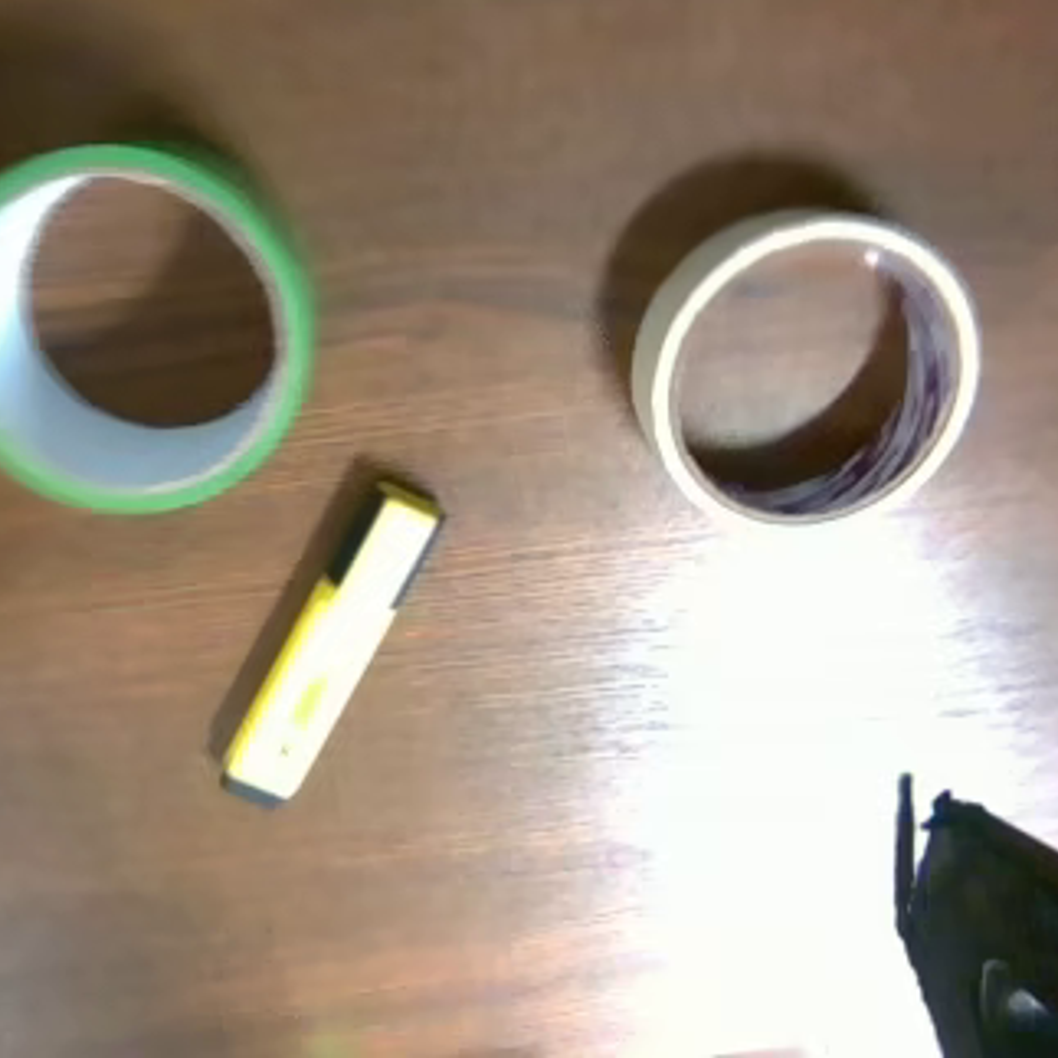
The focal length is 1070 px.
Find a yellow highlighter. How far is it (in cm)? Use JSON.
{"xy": [335, 633], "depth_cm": 32.3}
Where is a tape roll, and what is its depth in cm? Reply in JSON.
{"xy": [119, 466], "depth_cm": 27.9}
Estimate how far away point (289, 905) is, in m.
0.374
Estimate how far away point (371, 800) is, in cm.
36.0
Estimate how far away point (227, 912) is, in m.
0.374
